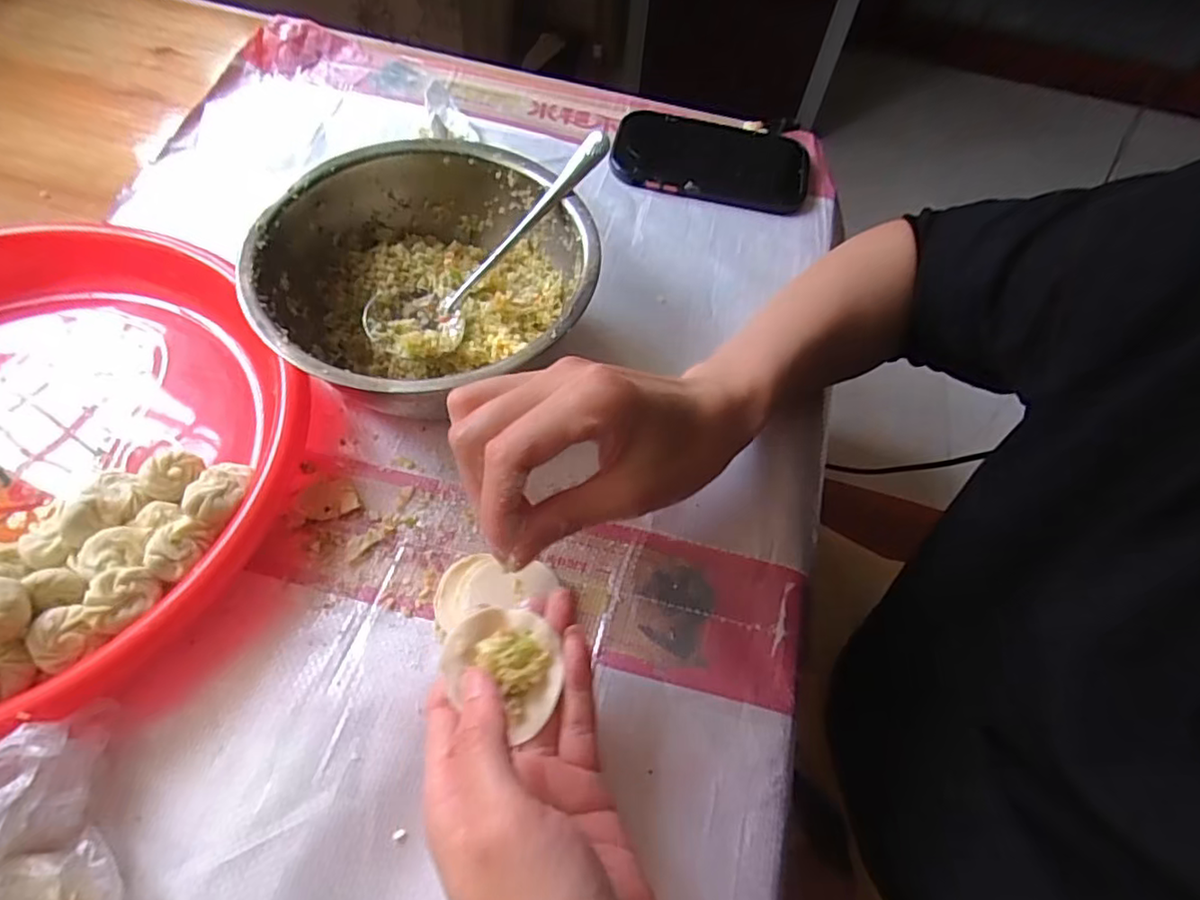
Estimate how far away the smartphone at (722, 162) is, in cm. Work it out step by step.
Opposite edges: (611, 143), (810, 181)
True size across the line of sight: about 16.1 cm
Size in pixels = sqrt((810 - 611)^2 + (181 - 143)^2) = 203 px
Focal length: about 620 px
Depth = focal length * true size / size in pixels = 620 * 16.1 / 203 = 49.2 cm
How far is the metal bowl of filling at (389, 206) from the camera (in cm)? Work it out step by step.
Opposite edges: (237, 279), (599, 279)
True size across the line of sight: about 21.3 cm
Size in pixels = 599 - 237 = 362 px
Depth = focal length * true size / size in pixels = 620 * 21.3 / 362 = 36.5 cm
